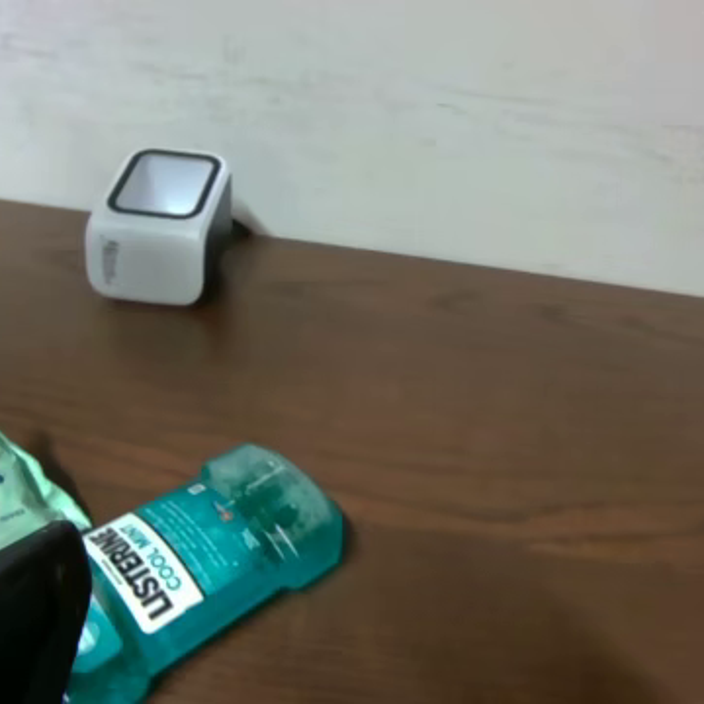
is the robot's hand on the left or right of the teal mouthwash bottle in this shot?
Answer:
Right
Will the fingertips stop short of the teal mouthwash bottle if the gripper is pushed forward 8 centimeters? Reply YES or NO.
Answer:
YES
